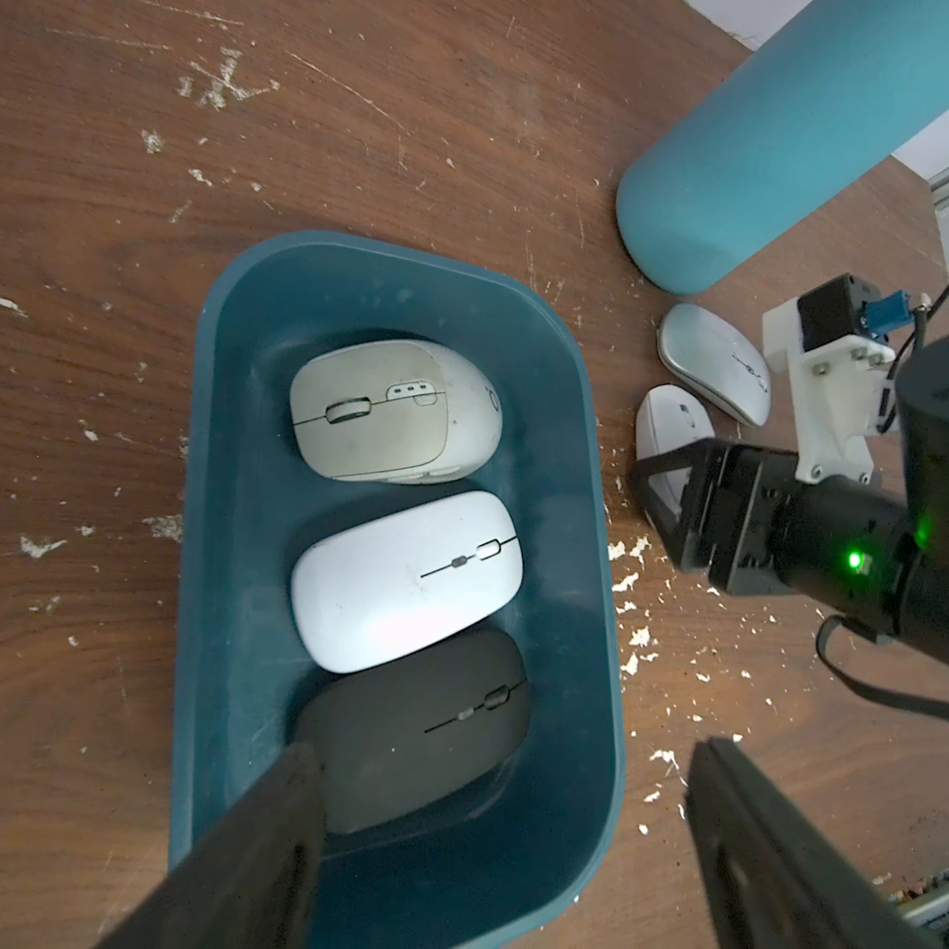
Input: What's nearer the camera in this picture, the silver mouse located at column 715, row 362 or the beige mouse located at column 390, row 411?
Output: The beige mouse, by the look of it.
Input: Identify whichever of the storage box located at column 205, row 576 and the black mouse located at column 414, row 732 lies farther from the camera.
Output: That would be the black mouse.
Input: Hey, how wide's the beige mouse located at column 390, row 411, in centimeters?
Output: Just about 5.9 centimeters.
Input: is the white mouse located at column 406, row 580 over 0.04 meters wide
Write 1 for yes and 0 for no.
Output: 1
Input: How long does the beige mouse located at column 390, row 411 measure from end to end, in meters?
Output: 0.096 meters or so.
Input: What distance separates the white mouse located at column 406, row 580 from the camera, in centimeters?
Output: The depth is 22.5 centimeters.
